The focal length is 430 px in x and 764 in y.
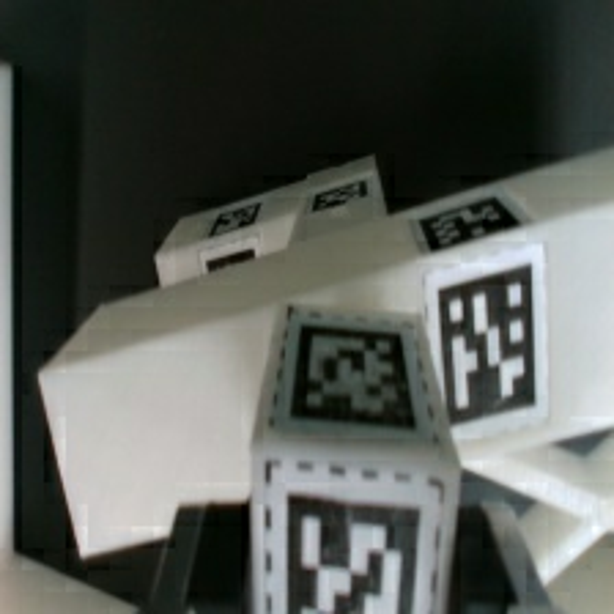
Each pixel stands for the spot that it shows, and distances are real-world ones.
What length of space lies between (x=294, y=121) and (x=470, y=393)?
116mm

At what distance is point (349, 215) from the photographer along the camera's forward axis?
145mm

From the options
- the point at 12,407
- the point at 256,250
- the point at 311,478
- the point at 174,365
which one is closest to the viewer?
the point at 311,478

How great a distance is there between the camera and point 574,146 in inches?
7.24

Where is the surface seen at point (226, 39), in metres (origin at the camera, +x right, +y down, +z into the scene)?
(-0.037, -0.064, 0.187)

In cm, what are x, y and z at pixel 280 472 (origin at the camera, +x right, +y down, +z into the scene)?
(-0.5, 1.5, 6.6)

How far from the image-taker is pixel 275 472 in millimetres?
66

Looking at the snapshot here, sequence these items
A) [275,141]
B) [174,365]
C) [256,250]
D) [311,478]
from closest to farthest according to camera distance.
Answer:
[311,478]
[174,365]
[256,250]
[275,141]

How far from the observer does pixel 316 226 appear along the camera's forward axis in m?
0.144

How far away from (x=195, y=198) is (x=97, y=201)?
4.7cm

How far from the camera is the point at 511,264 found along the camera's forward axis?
95mm

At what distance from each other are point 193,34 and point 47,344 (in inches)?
4.60

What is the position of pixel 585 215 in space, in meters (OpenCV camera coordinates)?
(0.058, -0.010, 0.092)

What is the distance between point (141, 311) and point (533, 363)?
0.098 metres

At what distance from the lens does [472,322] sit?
0.321 ft

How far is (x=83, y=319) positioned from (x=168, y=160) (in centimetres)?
6.5

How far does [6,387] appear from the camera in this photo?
215mm

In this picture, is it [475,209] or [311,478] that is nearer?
[311,478]

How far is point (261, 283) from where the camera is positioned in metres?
0.110

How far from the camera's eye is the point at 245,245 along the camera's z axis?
0.172 m

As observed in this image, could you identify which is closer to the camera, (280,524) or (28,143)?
(280,524)

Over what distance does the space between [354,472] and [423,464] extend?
1.0 cm

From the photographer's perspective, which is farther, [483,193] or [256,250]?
[256,250]
